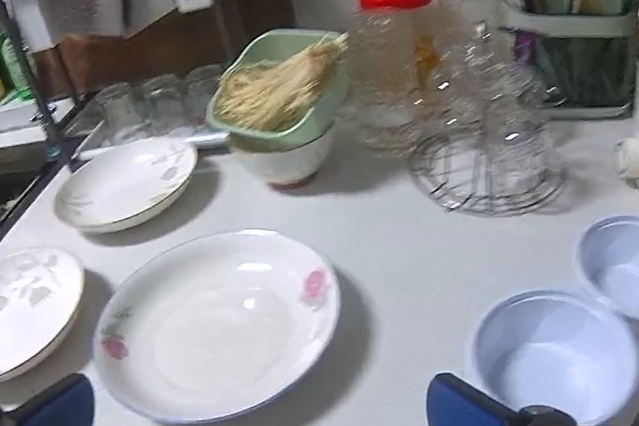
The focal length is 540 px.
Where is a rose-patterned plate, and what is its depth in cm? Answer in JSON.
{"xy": [220, 324], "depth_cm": 44.9}
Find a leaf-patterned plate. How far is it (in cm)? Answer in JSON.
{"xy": [9, 313], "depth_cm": 52.8}
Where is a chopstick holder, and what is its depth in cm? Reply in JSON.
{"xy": [567, 39], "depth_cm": 52.3}
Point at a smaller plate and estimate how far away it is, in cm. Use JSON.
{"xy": [127, 185], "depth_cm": 67.8}
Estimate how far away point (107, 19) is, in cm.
60.3
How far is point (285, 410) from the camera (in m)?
0.377
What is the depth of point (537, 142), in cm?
42.4
